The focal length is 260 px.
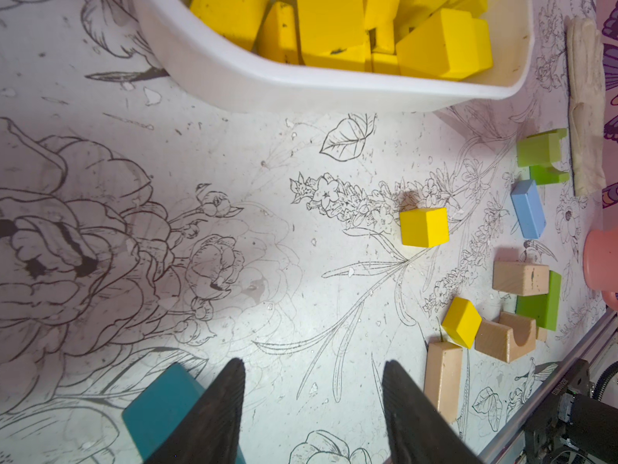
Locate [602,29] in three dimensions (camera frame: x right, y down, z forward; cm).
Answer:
(55.5, -35.8, 47.0)

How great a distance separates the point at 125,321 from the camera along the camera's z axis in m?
0.122

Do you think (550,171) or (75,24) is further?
(550,171)

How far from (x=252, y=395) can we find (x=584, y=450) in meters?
0.460

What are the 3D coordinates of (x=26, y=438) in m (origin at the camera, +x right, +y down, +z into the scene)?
(-0.112, 0.077, 0.108)

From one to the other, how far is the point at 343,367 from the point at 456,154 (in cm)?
20.6

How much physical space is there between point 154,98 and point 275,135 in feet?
0.202

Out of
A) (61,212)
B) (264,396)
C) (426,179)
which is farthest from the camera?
(426,179)

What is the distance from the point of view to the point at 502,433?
0.296m

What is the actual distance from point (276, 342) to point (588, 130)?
1.835ft

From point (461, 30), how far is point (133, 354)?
228mm

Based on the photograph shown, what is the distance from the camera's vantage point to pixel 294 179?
161mm

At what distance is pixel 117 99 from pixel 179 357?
0.117 meters

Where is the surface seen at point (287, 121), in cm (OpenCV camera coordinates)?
(-1.3, -6.3, 15.8)

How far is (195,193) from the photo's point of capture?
0.135m

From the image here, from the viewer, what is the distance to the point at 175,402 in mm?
123

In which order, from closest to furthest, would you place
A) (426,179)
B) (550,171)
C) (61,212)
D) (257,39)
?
(61,212)
(257,39)
(426,179)
(550,171)

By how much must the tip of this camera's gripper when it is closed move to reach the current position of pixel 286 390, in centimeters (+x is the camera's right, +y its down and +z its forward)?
(-1.6, 4.2, 6.6)

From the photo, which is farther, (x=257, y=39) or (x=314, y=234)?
(x=314, y=234)

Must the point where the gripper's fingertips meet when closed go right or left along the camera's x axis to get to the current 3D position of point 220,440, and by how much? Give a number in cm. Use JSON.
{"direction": "left", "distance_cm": 2.8}

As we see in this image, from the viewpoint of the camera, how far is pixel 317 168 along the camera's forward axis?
0.555 feet

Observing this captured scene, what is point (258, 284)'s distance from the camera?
15.2 centimetres

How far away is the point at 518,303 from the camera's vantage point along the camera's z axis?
0.303 metres

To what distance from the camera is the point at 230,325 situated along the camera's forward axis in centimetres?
14.5

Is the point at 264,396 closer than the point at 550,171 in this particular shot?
Yes

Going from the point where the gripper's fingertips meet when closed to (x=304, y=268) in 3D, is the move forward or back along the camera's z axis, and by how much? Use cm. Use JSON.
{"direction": "forward", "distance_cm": 7.0}

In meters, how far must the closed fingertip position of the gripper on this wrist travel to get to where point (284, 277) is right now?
0.070
